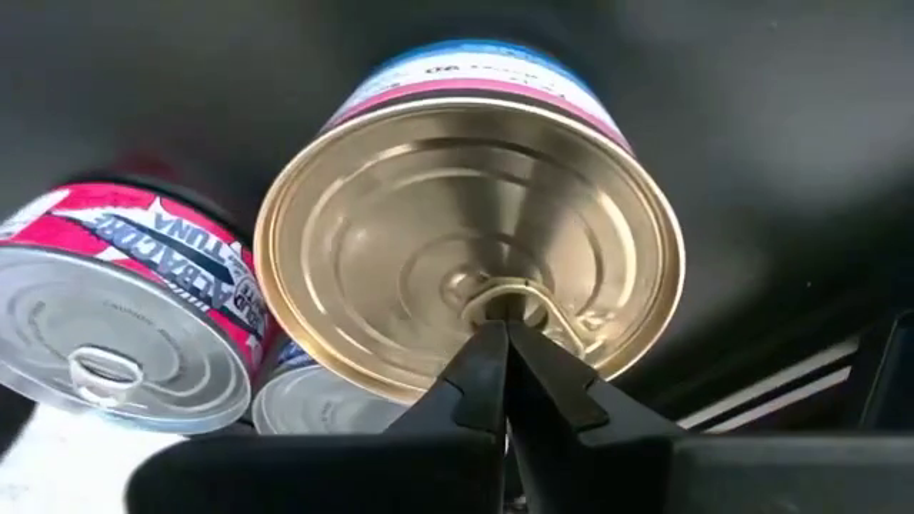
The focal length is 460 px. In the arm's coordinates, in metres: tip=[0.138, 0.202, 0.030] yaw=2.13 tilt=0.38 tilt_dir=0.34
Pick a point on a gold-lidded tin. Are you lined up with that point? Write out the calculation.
Gold-lidded tin: pixel (464, 291)
Where the gripper would land: (513, 236)
Offset right in the picture ≈ -0.012 m
Offset up in the picture ≈ 0.007 m (measured in the arm's xy plane; from this camera angle, the point appears below the landing spot)
Picture right, in the arm's axes = (cos(yaw), sin(yaw)) = (cos(2.13), sin(2.13)) = (-0.531, 0.848)
Picture up, in the arm's axes = (-sin(yaw), cos(yaw)) = (-0.848, -0.531)
Move = offset right * picture right + offset up * picture up = -0.012 * (-0.531, 0.848) + 0.007 * (-0.848, -0.531) = (0.000, -0.014) m
Target = tip + move = (0.138, 0.202) + (0.000, -0.014) = (0.138, 0.188) m
Length of the move = sqrt(0.000^2 + (-0.014)^2) = 0.014 m
Lined up (within 0.02 m)? 0.014 < 0.02, so yes
